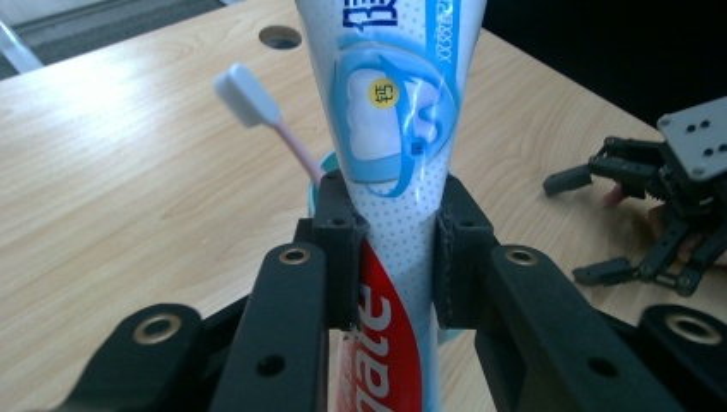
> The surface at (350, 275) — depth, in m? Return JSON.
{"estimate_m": 0.08}
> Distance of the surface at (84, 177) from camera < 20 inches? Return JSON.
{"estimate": true}
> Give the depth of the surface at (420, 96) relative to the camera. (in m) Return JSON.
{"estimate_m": 0.08}
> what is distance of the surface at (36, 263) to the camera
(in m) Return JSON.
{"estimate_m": 0.24}
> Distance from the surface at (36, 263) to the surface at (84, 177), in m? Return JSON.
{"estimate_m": 0.07}
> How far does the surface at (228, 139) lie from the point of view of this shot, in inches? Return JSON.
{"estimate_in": 13}
